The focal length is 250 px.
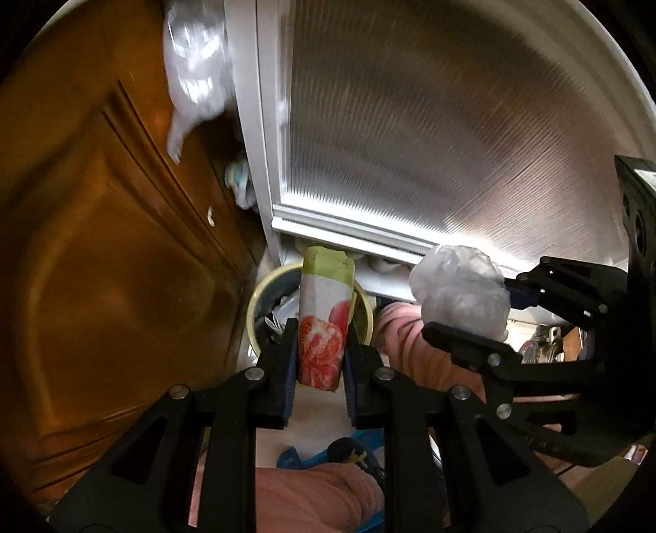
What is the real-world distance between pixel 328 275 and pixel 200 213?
20.0 cm

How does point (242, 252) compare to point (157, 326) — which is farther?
point (242, 252)

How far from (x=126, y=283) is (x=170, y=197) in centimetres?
8.0

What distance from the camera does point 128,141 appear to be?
0.11 m

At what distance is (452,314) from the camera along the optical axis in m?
0.13

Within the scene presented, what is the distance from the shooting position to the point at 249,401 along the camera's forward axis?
0.07 meters

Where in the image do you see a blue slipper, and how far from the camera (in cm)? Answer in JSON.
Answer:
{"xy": [349, 455], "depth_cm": 41.2}

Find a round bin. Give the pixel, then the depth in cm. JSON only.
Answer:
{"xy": [263, 295], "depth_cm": 49.8}

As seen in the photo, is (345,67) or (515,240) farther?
(515,240)

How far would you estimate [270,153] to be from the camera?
20.7 cm

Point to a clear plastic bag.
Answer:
(197, 62)

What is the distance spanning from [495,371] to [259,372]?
10.3 cm

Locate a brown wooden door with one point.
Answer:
[103, 254]

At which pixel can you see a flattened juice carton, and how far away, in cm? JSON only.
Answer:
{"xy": [324, 324], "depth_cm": 9.7}

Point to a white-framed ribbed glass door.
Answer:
[431, 144]

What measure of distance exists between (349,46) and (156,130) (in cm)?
13.1

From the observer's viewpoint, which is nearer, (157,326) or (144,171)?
(144,171)

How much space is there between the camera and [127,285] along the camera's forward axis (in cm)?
15.0

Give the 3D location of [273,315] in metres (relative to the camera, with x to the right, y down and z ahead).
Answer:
(-0.120, 0.139, 0.601)

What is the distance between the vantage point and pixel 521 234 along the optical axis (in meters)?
0.23

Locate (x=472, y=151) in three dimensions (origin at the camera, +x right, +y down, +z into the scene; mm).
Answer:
(112, -81, 155)

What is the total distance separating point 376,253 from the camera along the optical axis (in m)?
0.33

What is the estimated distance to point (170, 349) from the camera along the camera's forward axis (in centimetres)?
24.7
